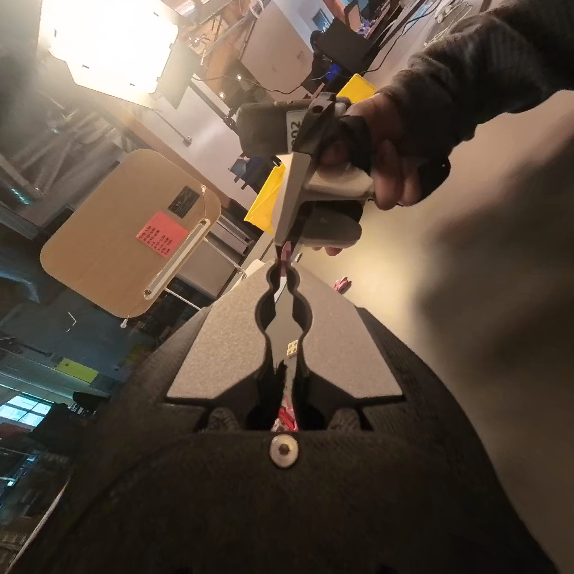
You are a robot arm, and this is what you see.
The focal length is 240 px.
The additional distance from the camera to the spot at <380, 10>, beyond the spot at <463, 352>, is 3353 millimeters.
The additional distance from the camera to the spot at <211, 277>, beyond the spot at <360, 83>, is 3799 millimeters.
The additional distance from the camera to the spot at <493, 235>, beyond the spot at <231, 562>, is 137 millimeters.
